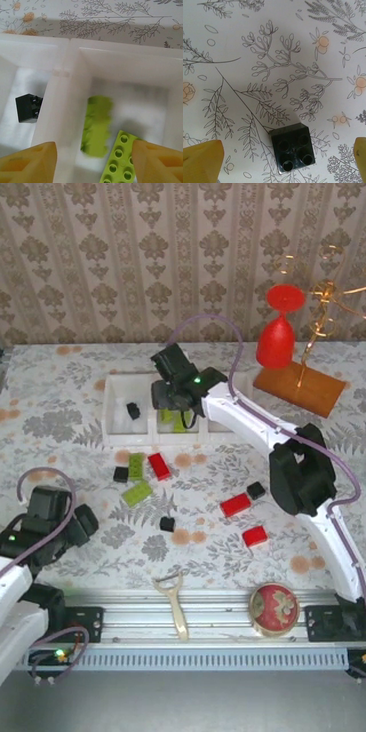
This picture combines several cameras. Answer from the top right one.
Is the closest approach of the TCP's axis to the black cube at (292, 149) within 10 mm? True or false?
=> false
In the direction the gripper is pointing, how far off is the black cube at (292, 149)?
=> 1.7 cm
